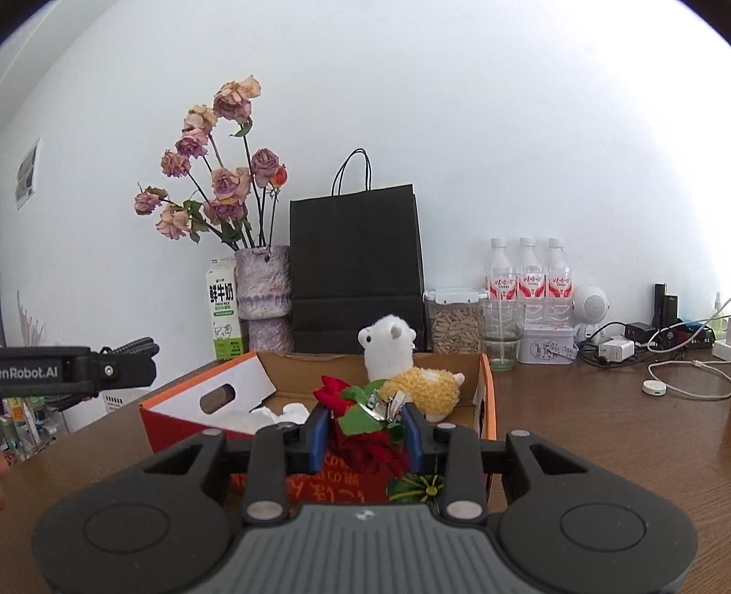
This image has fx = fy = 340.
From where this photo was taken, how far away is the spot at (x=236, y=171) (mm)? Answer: It's roughly 559mm from the lens.
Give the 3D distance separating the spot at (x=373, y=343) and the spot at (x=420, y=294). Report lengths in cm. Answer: I'd say 24.0cm.
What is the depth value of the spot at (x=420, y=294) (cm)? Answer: 59.8cm or so.
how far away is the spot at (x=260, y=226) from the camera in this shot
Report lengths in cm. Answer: It's 63.3cm away.
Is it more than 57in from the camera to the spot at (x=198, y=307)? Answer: No.
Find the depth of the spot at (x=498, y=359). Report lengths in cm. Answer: Roughly 53.7cm from the viewpoint.
